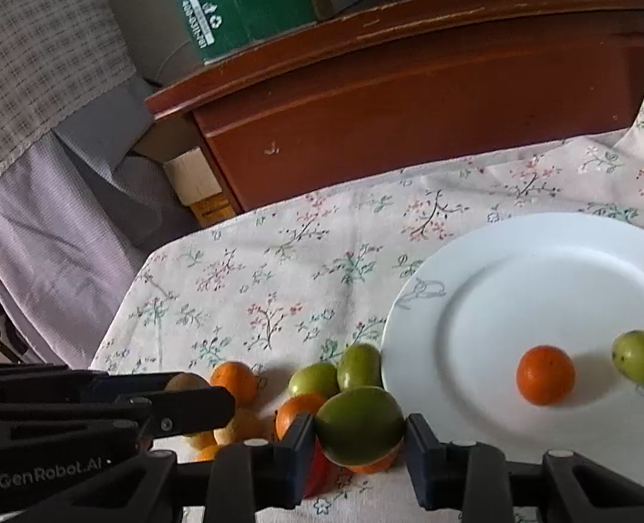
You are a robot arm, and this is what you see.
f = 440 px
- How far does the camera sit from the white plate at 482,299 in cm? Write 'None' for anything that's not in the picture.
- Approximately 26.2 centimetres.
